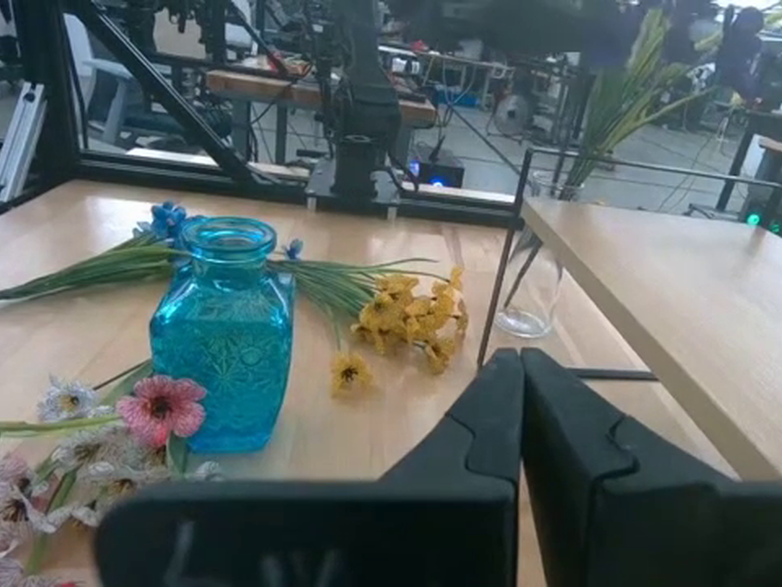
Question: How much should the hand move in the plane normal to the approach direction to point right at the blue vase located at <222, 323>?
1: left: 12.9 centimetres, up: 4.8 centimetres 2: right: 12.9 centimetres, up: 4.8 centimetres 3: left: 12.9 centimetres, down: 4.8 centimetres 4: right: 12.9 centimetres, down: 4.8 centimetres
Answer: 3

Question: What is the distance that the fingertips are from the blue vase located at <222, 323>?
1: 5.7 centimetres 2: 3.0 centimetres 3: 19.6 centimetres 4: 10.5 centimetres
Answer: 3

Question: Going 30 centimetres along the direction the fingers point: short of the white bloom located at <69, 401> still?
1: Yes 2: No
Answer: 2

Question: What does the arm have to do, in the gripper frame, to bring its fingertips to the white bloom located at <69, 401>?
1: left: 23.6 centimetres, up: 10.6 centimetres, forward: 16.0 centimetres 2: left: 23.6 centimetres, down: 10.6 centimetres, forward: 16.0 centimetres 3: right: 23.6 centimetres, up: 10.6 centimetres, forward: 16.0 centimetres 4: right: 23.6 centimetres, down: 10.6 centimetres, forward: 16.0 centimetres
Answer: 2

